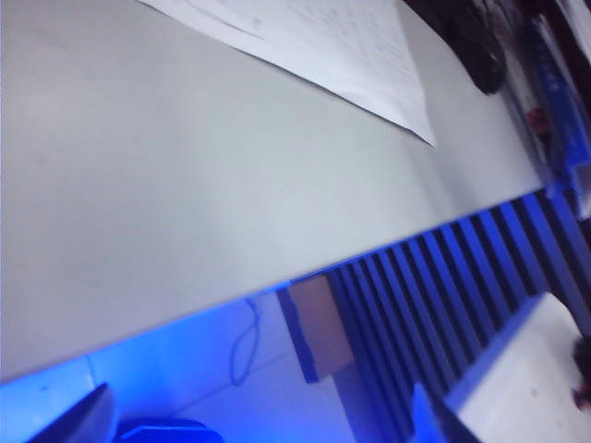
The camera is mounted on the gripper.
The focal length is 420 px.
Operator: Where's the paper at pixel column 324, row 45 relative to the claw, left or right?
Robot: Right
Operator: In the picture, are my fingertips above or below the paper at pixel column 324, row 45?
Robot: Below
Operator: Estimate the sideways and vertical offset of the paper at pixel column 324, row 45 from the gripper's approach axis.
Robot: Right by 2.2 cm and up by 4.5 cm
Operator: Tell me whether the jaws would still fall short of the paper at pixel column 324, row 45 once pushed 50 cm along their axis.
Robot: No
